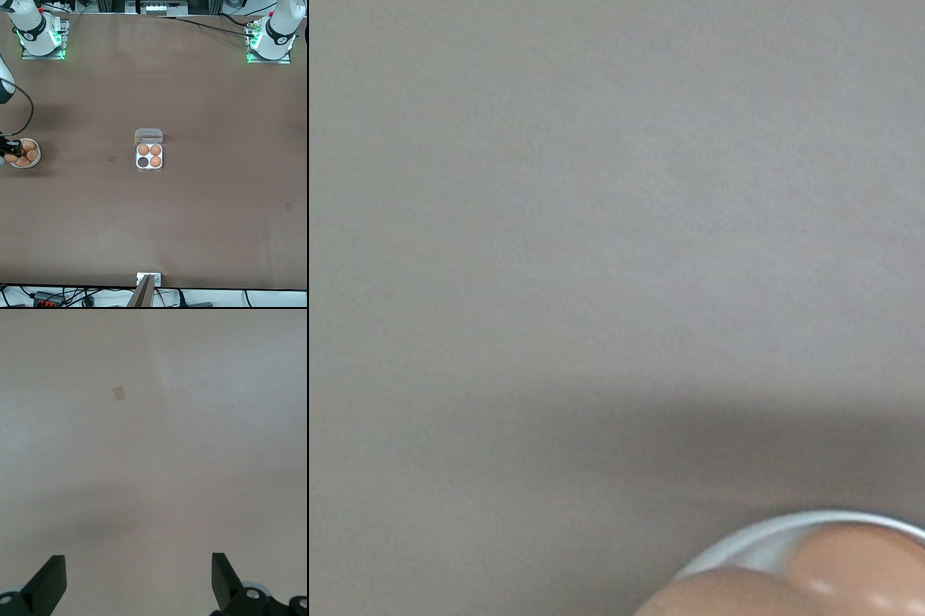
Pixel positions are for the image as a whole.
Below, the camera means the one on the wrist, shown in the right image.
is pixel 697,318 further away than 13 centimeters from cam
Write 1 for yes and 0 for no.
1
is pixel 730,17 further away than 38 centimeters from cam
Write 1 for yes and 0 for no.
0
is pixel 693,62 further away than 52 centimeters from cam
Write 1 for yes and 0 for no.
0
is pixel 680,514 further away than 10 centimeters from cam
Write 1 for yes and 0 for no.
1
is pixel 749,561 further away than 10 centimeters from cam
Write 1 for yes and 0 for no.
1
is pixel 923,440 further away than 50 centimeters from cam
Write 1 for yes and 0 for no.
0
